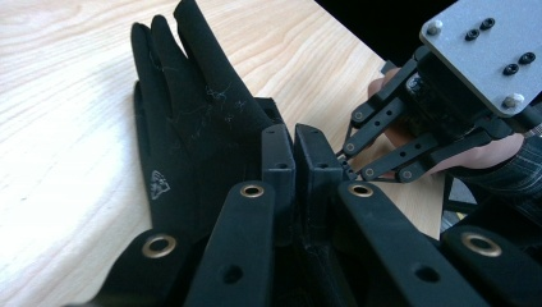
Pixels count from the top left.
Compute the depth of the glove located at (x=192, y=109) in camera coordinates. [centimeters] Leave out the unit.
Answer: 17.7
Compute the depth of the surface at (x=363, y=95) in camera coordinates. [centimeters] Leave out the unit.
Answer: 33.1
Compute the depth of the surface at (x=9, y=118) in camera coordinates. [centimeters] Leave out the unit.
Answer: 14.9
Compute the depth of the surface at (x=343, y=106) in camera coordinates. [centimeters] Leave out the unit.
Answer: 29.9
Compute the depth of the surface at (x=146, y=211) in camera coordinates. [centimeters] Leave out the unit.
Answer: 15.6
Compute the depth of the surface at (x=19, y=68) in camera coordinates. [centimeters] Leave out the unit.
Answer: 16.5
